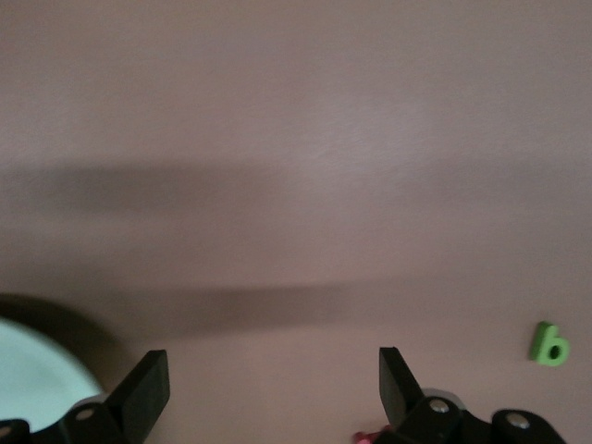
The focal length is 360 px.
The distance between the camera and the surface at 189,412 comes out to 0.250m.
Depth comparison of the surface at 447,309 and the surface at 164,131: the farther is the surface at 447,309.
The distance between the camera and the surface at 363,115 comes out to 0.235m.
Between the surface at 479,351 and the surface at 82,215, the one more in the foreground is the surface at 82,215.
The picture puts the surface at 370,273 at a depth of 0.253m.
